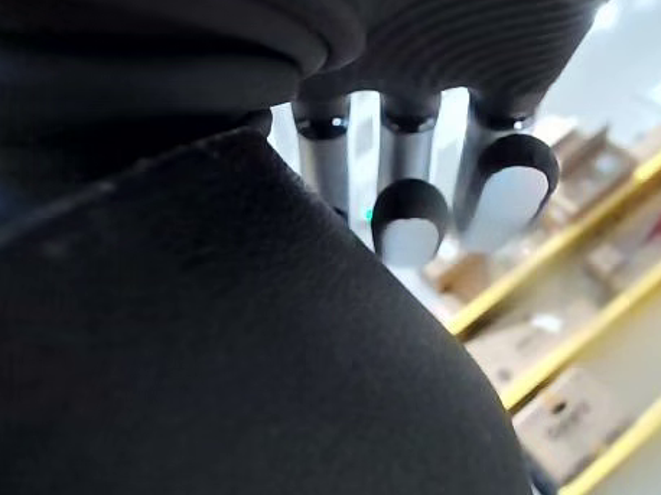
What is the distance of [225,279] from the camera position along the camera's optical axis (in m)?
0.05

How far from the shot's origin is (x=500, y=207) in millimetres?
110

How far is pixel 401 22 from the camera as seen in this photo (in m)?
0.07

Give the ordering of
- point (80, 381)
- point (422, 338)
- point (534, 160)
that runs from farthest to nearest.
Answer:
point (534, 160) > point (422, 338) > point (80, 381)

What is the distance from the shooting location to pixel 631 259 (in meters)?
1.23

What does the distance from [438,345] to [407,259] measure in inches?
2.33

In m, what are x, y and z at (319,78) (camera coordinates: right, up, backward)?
(-0.002, 0.033, -0.085)

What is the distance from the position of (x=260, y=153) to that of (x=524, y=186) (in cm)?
7.0

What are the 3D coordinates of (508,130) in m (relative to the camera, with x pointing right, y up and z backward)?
(0.043, 0.028, -0.104)

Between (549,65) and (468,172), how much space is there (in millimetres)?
34

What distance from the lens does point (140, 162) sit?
5.4 centimetres

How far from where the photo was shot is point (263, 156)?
0.207 ft

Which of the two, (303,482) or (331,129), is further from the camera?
(331,129)

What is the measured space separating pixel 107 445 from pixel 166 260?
19 mm

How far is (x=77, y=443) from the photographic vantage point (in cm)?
4.0

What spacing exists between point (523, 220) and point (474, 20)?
0.204ft

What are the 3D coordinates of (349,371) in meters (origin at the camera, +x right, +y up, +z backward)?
(0.002, -0.015, -0.052)

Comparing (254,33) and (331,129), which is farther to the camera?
(331,129)

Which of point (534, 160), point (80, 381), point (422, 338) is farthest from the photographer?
point (534, 160)

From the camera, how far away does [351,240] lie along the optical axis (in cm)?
6.5

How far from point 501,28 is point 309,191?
0.130ft

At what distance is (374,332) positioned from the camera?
0.188ft

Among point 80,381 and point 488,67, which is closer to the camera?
point 80,381
